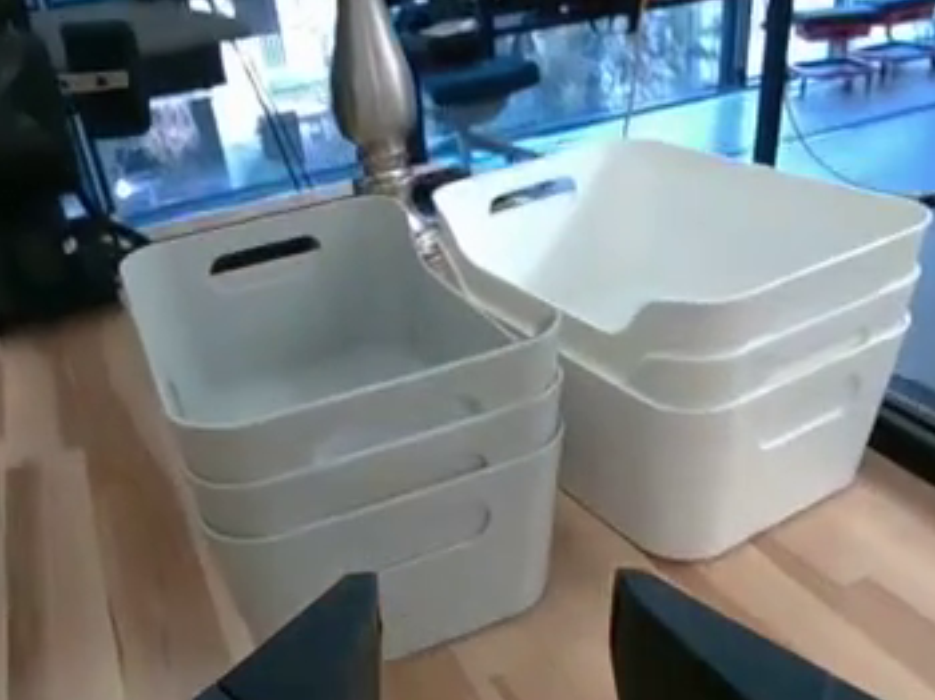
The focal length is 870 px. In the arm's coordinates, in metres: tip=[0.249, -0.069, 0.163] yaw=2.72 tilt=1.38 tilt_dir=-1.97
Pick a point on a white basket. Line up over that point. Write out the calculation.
White basket: at (450, 541)
Going straight down, the gripper lands: below the picture
Error right in the picture ≈ -0.010 m
Error up in the picture ≈ 0.170 m
Picture right, in the arm's axes = (cos(yaw), sin(yaw)) = (cos(2.72), sin(2.72)) = (-0.912, 0.409)
Picture up, in the arm's axes = (-sin(yaw), cos(yaw)) = (-0.409, -0.912)
Move = error right · picture right + error up · picture up = -0.010 · (-0.912, 0.409) + 0.170 · (-0.409, -0.912) = (-0.060, -0.159) m
Target = tip + move = (0.249, -0.069) + (-0.060, -0.159) = (0.189, -0.228) m
Distance to move = √((-0.060)² + (-0.159)²) = 0.170 m
Already lined up (within 0.02 m)? 0.170 ≥ 0.02, so no
